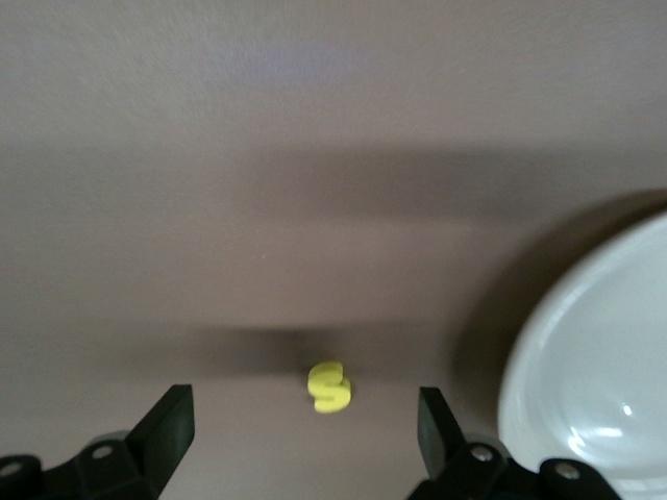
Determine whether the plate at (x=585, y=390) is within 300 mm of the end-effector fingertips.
Yep.
